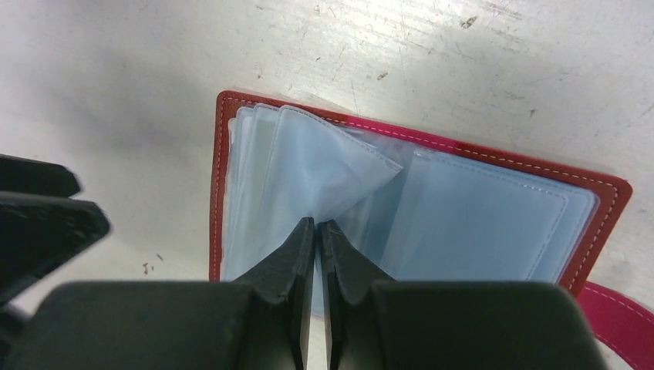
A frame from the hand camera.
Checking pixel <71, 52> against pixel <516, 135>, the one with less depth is pixel <516, 135>.
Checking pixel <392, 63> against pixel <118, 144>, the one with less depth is pixel <392, 63>.
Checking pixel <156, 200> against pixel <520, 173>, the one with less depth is pixel <520, 173>.
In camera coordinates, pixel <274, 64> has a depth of 137 mm.
